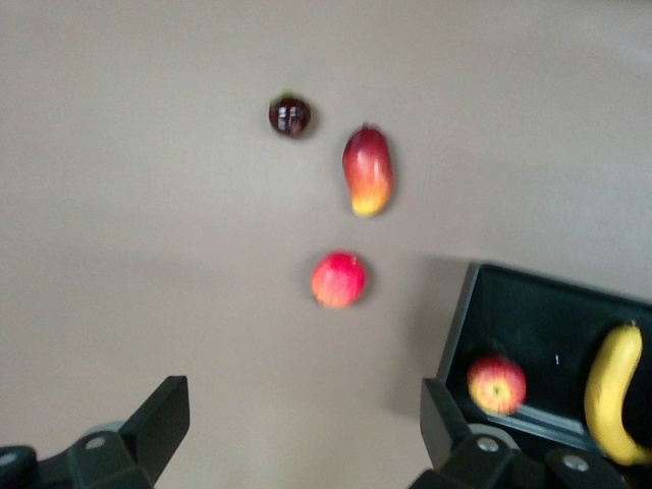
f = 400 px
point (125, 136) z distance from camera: 65.6 centimetres
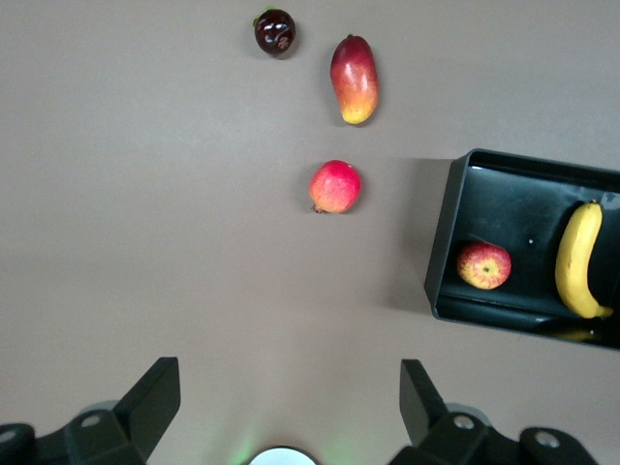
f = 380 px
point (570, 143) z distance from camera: 58.0 centimetres
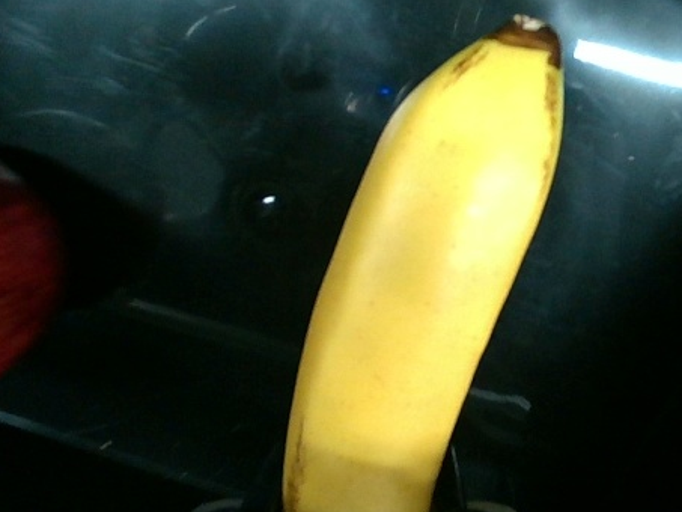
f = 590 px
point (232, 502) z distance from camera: 12.9 centimetres
